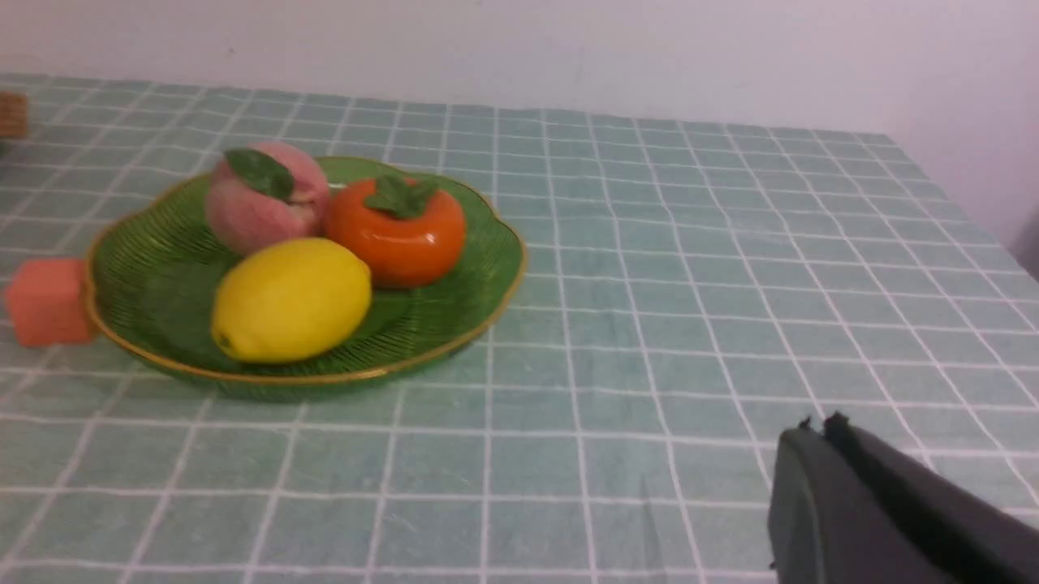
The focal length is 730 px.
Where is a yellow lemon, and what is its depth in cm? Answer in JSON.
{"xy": [294, 294], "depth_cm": 37.7}
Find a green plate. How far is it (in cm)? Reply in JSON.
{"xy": [160, 262], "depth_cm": 46.4}
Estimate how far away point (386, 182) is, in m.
0.46
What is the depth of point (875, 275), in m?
0.55
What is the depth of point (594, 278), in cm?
51.5
